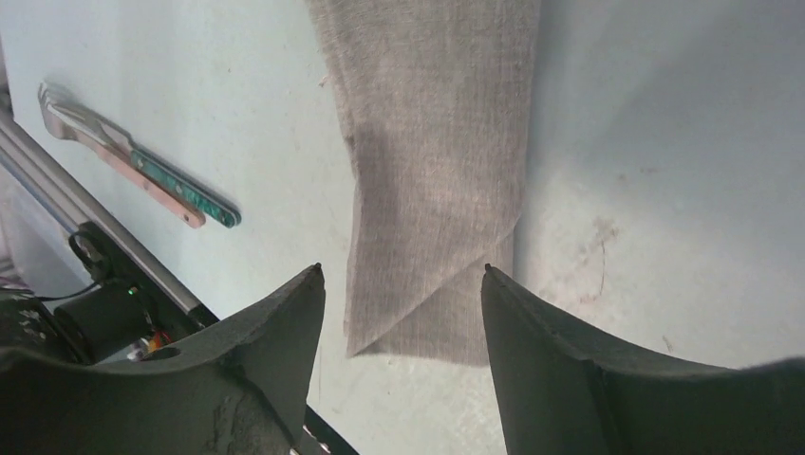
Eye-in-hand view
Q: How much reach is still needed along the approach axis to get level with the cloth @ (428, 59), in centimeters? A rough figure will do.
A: 7
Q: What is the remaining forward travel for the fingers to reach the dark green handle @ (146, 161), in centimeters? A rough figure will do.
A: 16
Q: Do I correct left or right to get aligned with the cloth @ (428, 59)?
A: right
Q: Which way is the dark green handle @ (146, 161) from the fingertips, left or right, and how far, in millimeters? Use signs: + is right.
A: -199
